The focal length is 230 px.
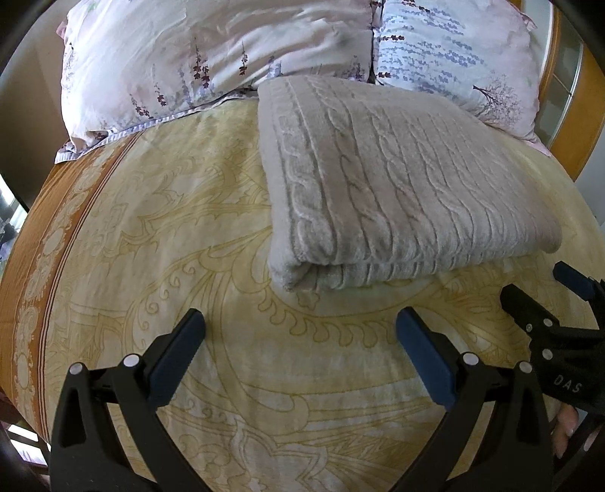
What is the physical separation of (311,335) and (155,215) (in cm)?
14.2

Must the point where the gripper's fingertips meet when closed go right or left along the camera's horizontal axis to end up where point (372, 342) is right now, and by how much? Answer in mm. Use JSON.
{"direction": "right", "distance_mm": 35}

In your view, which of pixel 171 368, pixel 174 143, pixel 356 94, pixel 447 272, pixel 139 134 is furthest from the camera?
pixel 139 134

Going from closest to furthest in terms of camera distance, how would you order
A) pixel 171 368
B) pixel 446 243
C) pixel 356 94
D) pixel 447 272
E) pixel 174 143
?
pixel 171 368 → pixel 446 243 → pixel 447 272 → pixel 356 94 → pixel 174 143

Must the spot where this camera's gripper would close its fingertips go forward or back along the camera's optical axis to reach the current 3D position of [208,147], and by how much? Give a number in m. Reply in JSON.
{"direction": "forward", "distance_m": 0.068}

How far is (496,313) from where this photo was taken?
0.106 m

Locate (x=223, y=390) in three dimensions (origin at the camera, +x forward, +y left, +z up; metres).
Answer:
(0.090, 0.037, -0.067)

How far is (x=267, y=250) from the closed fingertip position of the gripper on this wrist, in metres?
0.038

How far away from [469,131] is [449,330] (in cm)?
16.8

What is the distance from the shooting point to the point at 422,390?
0.088 metres

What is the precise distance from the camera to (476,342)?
98 millimetres

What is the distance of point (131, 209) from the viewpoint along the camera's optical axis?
6.27 inches

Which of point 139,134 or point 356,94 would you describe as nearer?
point 356,94

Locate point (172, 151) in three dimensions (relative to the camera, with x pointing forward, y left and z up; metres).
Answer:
(0.206, 0.138, 0.102)

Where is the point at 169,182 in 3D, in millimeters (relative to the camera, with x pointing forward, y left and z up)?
(174, 115, 56)

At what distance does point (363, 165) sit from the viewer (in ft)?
0.351

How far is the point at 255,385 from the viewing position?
92 mm

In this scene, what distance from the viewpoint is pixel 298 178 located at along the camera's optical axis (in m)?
0.098

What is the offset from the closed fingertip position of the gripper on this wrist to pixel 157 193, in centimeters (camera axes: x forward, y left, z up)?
(3.6, 12.2, 8.0)

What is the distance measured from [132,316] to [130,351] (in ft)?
0.072

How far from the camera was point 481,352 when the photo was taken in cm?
9.4

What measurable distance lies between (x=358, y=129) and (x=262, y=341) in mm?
124

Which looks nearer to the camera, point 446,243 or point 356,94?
point 446,243

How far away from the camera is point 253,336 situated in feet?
0.345

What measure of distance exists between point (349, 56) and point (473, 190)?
0.826ft

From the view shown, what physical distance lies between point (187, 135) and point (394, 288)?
10.23 inches
